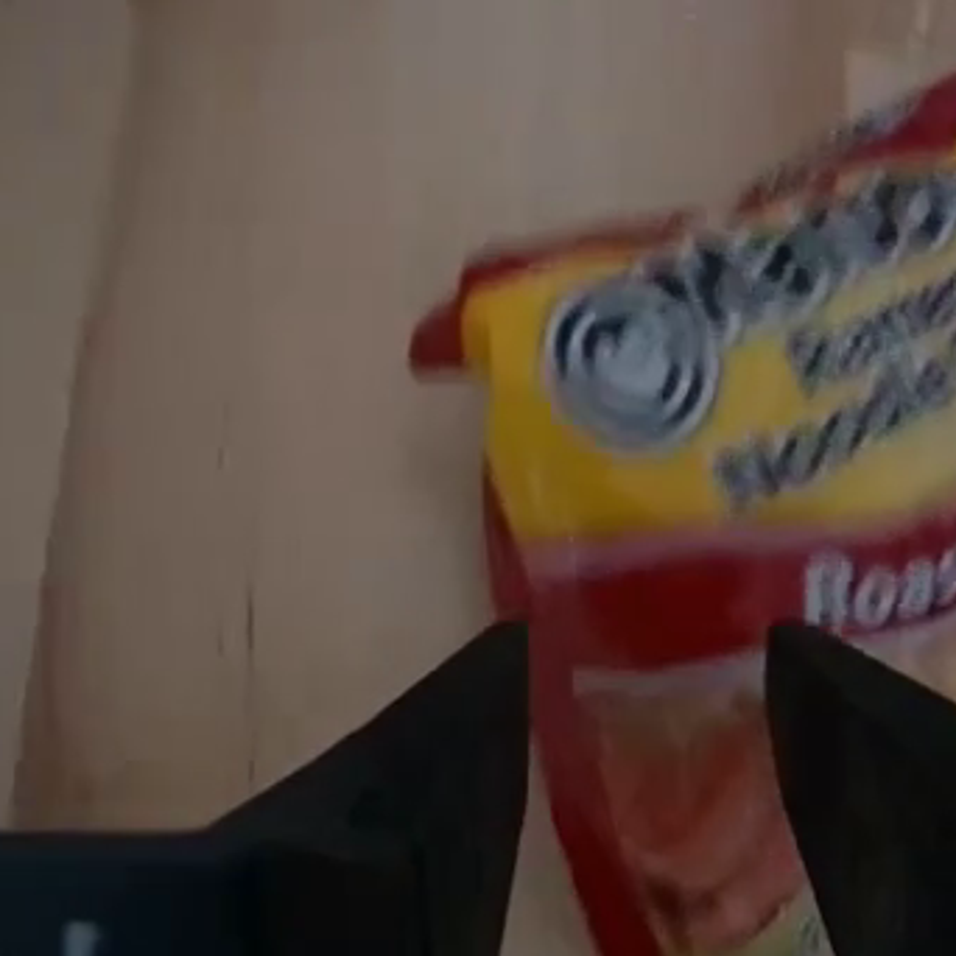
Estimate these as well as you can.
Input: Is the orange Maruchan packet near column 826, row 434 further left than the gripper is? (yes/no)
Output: No.
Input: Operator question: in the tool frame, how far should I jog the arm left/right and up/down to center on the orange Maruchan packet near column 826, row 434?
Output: Right: 2.2 cm and up: 2.5 cm.
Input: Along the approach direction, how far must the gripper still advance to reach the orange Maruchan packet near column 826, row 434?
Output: 1.8 cm.
